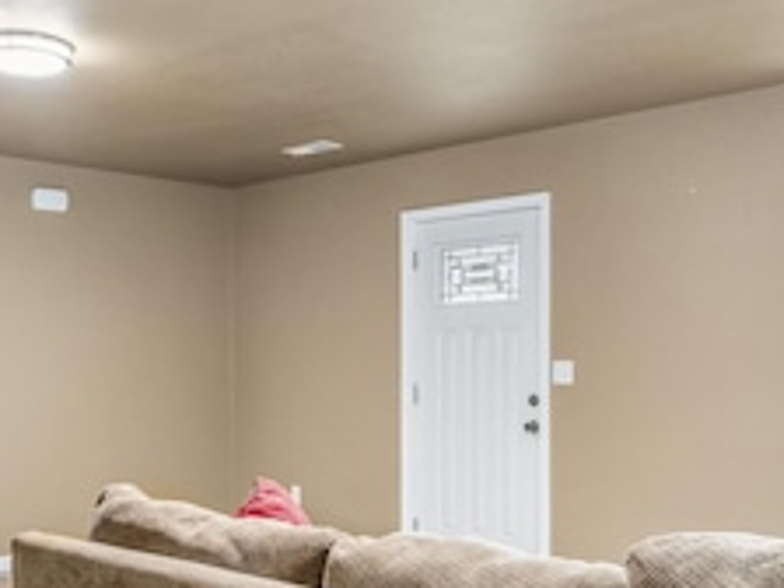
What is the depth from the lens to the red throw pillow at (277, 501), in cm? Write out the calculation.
Edge pixels: (233, 512), (311, 524)
True size parallel to the image plane ~ 19.6 cm
Size in the image = sqrt((311 - 233)**2 + (524 - 512)**2) = 79 px
Focal length ~ 1080 px
Distance = focal length * true size / size in the image = 1080 * 19.6 / 79 = 267.9 cm
